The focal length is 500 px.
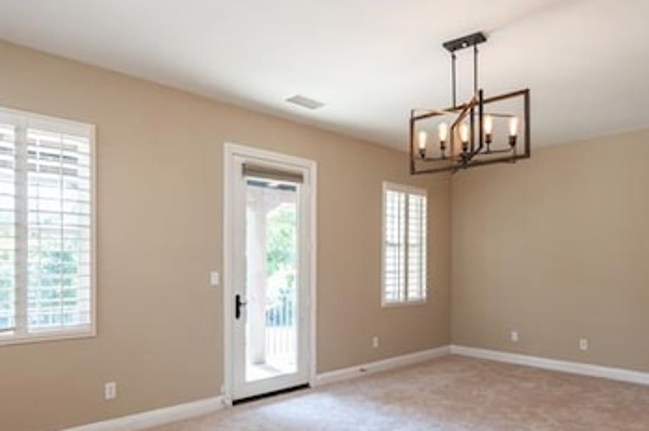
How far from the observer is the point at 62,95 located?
12.1 feet

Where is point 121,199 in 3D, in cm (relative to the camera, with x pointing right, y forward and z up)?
(-155, 391, 10)

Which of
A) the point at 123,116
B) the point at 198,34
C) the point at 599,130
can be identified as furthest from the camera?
the point at 599,130

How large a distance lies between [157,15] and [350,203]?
3.07m

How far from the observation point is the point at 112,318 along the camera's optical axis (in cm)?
378

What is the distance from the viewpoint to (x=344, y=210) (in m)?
5.63

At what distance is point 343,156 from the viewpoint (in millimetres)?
5686

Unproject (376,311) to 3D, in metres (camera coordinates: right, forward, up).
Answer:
(0.62, 5.86, -1.16)

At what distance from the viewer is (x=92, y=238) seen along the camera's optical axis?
3707mm

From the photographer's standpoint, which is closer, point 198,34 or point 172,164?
point 198,34

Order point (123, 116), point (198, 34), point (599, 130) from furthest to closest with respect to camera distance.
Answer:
point (599, 130) > point (123, 116) > point (198, 34)

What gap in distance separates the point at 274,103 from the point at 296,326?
2.19 metres

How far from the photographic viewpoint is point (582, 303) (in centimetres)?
565

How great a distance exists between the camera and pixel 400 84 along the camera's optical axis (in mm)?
4160

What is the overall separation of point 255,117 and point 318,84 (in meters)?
0.93

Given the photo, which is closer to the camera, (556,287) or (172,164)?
(172,164)

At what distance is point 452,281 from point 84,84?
5.05 meters

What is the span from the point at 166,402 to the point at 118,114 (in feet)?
7.57

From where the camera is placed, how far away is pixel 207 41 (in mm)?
3435

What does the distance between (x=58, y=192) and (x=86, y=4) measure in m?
1.28

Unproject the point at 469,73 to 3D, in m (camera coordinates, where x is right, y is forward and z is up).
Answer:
(1.10, 3.89, 1.05)

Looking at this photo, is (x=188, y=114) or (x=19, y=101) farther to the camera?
(x=188, y=114)

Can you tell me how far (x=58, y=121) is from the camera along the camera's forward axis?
3.64m
